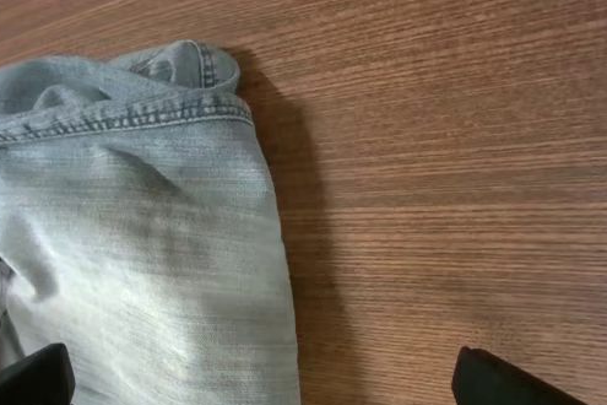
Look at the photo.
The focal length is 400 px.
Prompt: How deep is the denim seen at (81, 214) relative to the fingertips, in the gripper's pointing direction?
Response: 3.4 inches

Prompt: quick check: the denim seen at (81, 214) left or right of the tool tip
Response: left

